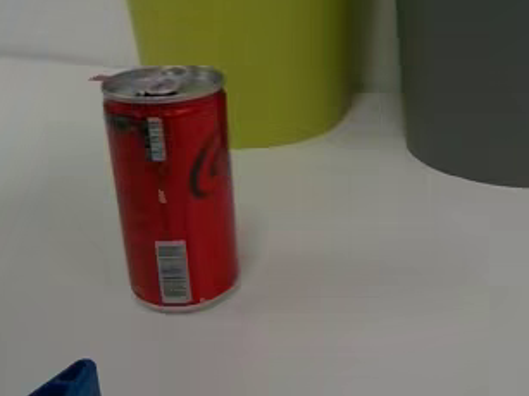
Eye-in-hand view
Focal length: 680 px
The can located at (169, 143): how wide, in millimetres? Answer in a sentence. To fit around the can located at (169, 143), the fingers should spread 49 millimetres.
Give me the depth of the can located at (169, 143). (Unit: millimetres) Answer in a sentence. In camera coordinates, the can located at (169, 143) has a depth of 276 millimetres.
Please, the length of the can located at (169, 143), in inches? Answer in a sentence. The estimate for the length of the can located at (169, 143) is 4.3 inches.
